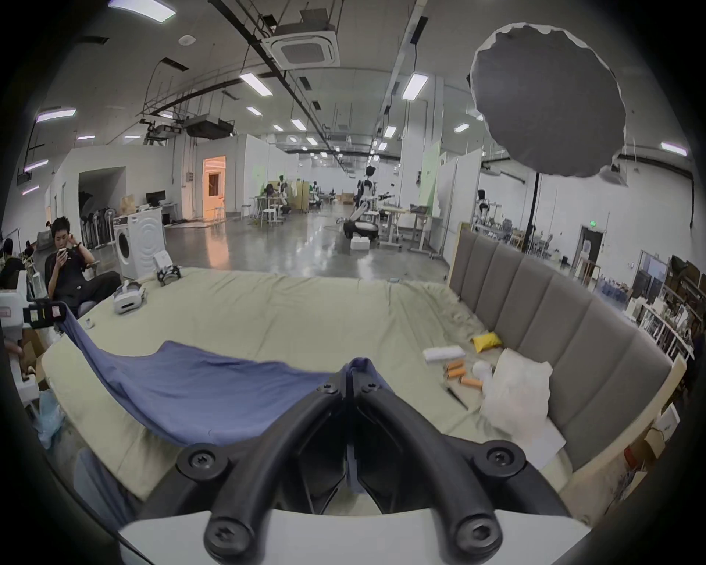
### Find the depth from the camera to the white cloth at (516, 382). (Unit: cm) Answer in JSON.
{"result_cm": 35.2}

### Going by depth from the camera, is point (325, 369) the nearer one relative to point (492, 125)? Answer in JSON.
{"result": true}

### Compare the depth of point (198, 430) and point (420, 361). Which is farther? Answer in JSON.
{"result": "point (420, 361)"}

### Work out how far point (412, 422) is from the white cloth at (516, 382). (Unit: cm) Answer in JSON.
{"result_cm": 49.7}

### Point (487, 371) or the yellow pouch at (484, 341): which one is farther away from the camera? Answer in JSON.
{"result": "yellow pouch at (484, 341)"}

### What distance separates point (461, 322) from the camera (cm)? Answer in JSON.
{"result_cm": 78.8}

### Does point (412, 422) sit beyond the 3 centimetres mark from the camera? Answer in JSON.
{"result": true}

